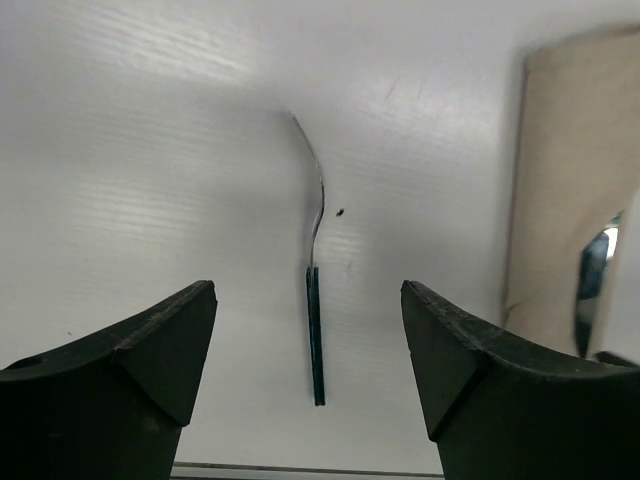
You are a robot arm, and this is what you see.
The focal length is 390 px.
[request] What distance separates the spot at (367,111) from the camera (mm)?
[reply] Close to 236 mm.
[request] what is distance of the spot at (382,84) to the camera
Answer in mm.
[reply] 232 mm or so.
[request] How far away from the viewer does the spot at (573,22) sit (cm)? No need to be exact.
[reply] Approximately 24 cm.
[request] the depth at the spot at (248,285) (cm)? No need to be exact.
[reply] It's 26 cm away.
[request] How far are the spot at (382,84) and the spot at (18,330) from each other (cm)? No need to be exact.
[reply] Straight line: 28 cm.
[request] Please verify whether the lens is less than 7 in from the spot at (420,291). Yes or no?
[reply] yes
